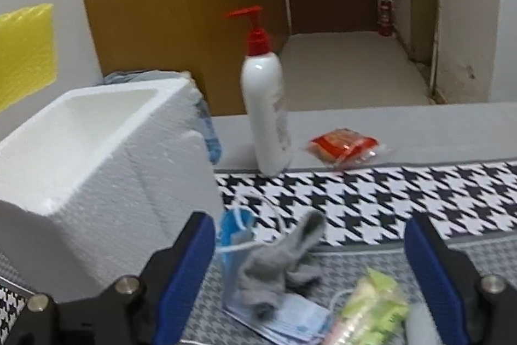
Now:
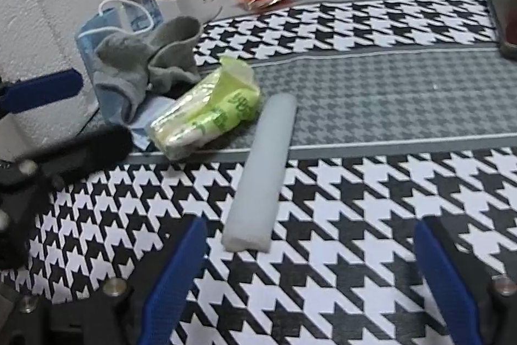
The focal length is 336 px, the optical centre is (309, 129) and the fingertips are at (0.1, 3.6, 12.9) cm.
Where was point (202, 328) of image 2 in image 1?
out of view
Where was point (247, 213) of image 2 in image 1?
out of view
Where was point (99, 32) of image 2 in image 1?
[244, 248]
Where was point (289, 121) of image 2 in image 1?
[432, 329]
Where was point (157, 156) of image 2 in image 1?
out of view
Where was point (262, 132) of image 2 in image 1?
[415, 341]
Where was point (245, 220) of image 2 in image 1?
out of view
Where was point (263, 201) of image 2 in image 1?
out of view
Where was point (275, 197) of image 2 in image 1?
out of view
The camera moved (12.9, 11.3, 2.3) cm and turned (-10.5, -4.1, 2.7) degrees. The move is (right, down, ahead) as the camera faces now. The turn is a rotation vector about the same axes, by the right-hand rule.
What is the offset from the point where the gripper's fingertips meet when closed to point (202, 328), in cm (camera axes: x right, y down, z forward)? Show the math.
Match in image 1: out of view, so can't triangulate
Depth by eye ≈ 12.1 cm
Right of the camera ≈ -4.6 cm
Down from the camera ≈ 8.5 cm
From the fingertips = (right, down, depth) − fingertips = (-4.6, 8.5, 12.1) − (0.1, 3.6, 12.9) = (-4.7, 4.9, -0.8) cm
Would closing now pinch that exact spot? no
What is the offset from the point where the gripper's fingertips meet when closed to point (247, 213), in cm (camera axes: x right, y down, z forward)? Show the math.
Match in image 1: out of view, so can't triangulate
Depth by eye ≈ 15.1 cm
Right of the camera ≈ -2.9 cm
Down from the camera ≈ 3.9 cm
From the fingertips = (right, down, depth) − fingertips = (-2.9, 3.9, 15.1) − (0.1, 3.6, 12.9) = (-3.0, 0.3, 2.2) cm
Would closing now pinch that exact spot? no
